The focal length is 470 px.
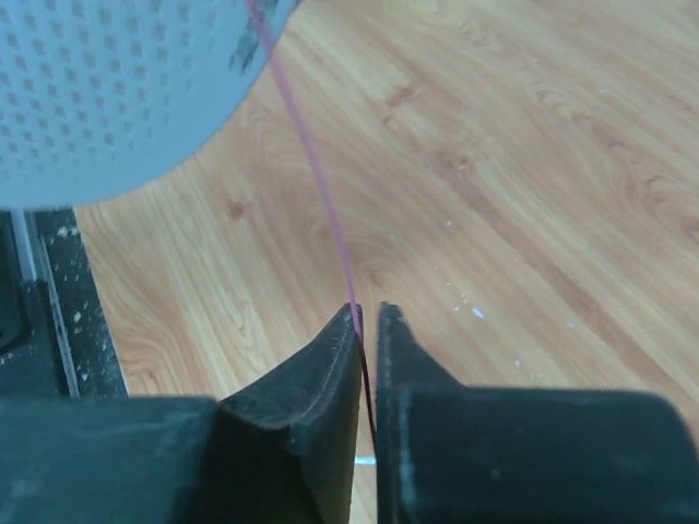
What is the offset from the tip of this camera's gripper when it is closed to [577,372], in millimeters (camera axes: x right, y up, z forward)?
(122, -45, 103)

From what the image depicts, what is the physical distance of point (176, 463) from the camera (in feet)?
0.101

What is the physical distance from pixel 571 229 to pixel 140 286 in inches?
11.89

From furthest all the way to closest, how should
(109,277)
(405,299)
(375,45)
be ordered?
(375,45) → (109,277) → (405,299)

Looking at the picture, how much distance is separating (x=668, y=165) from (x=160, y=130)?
0.338 metres

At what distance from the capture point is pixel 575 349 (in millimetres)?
260

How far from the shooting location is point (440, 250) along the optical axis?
31.1 cm

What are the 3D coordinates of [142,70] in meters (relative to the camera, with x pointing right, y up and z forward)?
(-0.038, 0.036, 0.090)

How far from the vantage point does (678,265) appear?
27.1cm

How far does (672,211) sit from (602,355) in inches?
4.56

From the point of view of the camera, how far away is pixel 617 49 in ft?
1.230

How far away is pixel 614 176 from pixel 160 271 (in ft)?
1.084

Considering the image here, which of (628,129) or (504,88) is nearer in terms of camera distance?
(628,129)

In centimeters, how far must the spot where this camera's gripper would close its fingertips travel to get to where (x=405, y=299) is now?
15.2

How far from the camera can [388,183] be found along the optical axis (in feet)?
1.145

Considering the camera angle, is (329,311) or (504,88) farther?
(504,88)

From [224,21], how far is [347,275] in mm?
242

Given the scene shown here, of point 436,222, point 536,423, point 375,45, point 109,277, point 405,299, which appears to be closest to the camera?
point 536,423

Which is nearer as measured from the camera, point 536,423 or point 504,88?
point 536,423

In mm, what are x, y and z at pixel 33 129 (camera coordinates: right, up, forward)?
(-67, 28, 105)

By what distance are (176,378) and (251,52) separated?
26.3 centimetres

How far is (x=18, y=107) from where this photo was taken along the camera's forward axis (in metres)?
0.101

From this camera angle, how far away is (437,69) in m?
0.405

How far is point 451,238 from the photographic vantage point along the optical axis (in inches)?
12.36

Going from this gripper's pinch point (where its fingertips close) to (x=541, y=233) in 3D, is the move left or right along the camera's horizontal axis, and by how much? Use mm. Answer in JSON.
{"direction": "right", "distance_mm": 122}

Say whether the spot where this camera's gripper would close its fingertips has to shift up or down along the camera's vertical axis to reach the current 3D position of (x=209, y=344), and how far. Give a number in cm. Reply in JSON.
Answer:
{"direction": "down", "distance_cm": 3.6}

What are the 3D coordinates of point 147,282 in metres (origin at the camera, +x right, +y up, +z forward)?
(-0.144, -0.014, 0.347)
